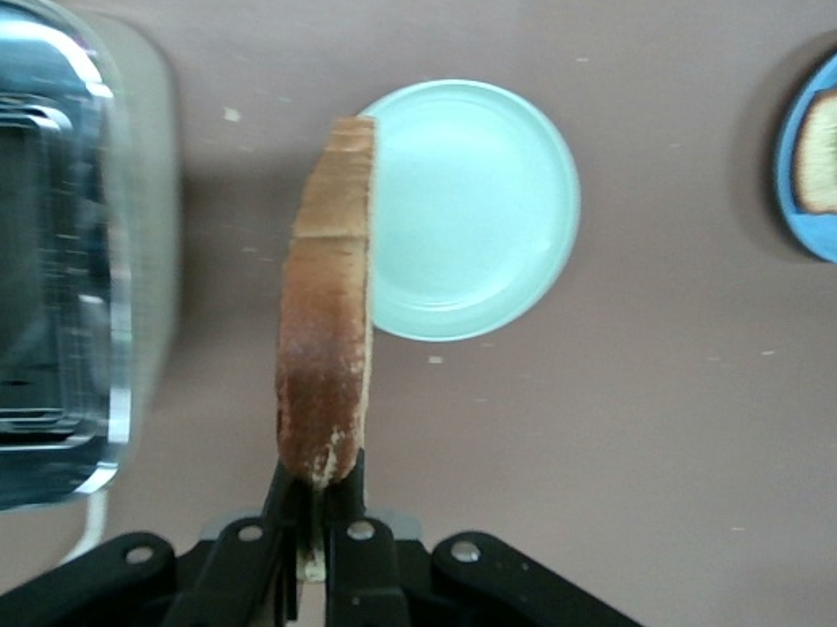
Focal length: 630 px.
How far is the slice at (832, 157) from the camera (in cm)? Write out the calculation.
True size ≈ 10.1 cm
Edge pixels: (832, 89), (832, 213)
Apparent size = 213 - 89 = 124 px
Distance = focal length · true size / apparent size = 630 · 10.1 / 124 = 51.3 cm
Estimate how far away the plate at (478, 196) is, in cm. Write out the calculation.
True size ≈ 19.7 cm
Edge pixels: (467, 81), (479, 335)
Apparent size = √((479 - 467)² + (335 - 81)²) = 254 px
Distance = focal length · true size / apparent size = 630 · 19.7 / 254 = 48.9 cm
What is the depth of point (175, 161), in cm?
43.7
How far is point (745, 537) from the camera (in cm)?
62.8
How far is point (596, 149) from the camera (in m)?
0.50
